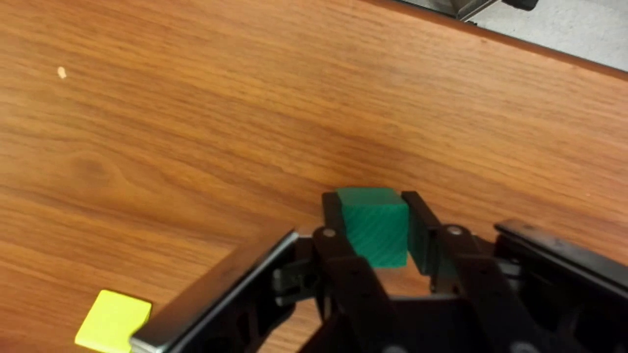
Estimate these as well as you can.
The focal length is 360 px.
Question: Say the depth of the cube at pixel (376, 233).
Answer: 6.2in

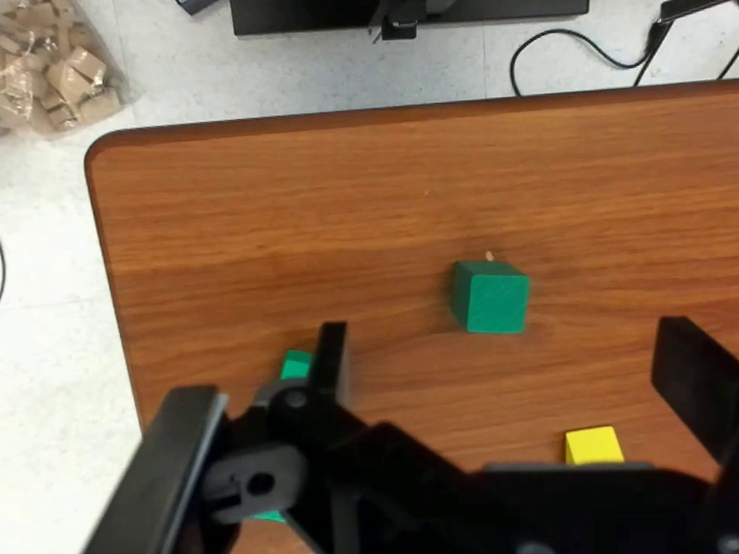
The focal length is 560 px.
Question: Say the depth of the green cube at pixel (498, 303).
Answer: 10.6in

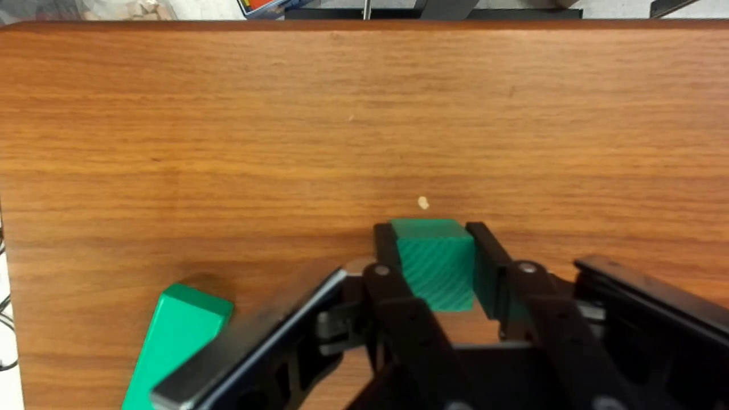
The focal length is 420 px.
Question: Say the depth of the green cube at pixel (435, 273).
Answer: 6.3in

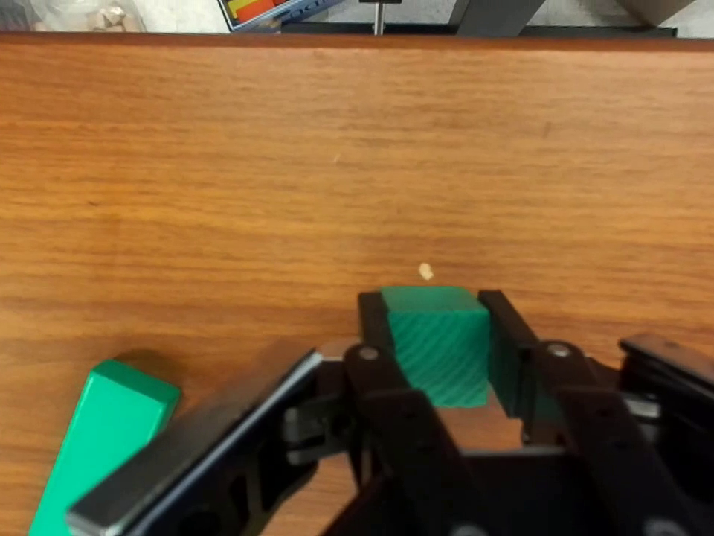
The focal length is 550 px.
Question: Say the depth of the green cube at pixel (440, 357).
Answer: 6.3in

